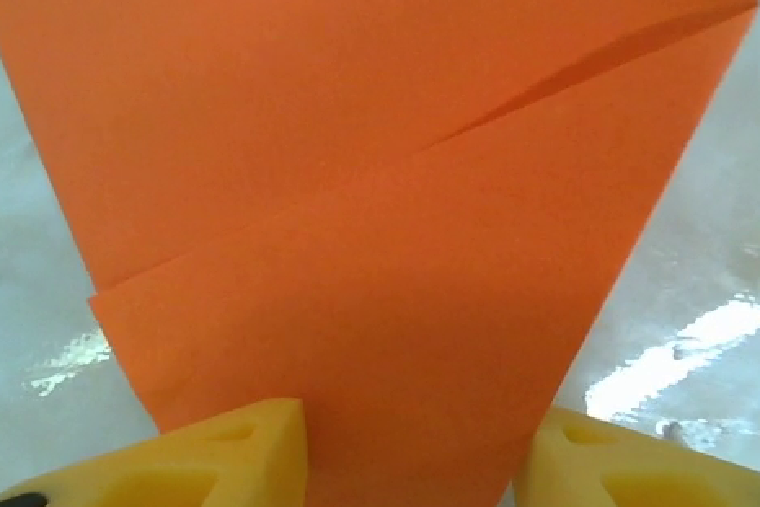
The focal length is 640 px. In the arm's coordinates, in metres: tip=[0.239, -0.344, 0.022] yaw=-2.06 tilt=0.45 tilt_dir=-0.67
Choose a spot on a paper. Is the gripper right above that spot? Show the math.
Paper: at (384, 127)
Spot straight below the gripper: (410, 432)
Error right in the image ≈ -0.004 m
Error up in the image ≈ 0.044 m
Image right, in the arm's axes = (cos(yaw), sin(yaw)) = (cos(-2.06), sin(-2.06)) = (-0.470, -0.883)
Image up, in the arm's axes = (-sin(yaw), cos(yaw)) = (0.883, -0.470)
Move = error right × image right + error up × image up = -0.004 × (-0.470, -0.883) + 0.044 × (0.883, -0.470) = (0.041, -0.017) m
New position = tip + move = (0.239, -0.344) + (0.041, -0.017) = (0.280, -0.361) m
Distance to move = √(0.041² + (-0.017)²) = 0.044 m
Lined up (within 0.02 m)? 0.044 ≥ 0.02, so no
